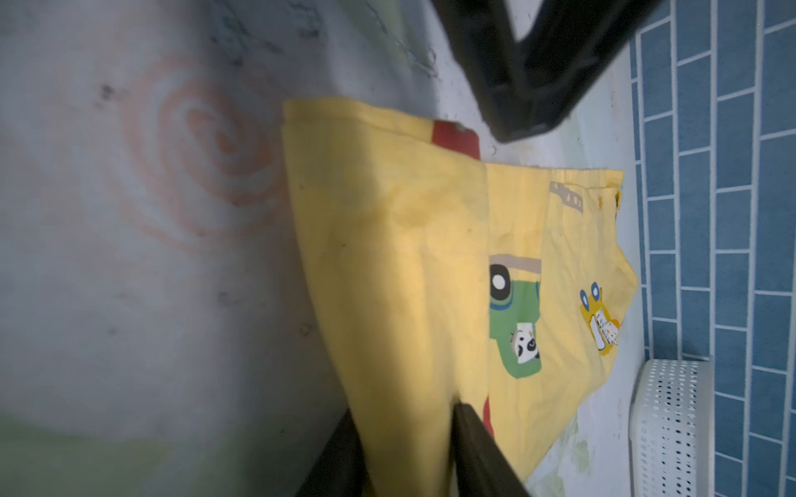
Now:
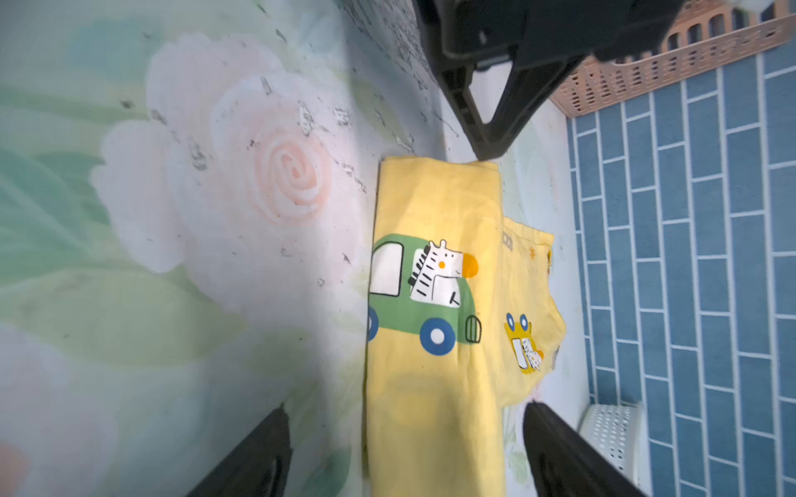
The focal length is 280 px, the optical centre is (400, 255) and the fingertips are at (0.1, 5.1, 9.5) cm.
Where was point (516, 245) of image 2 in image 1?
[586, 202]
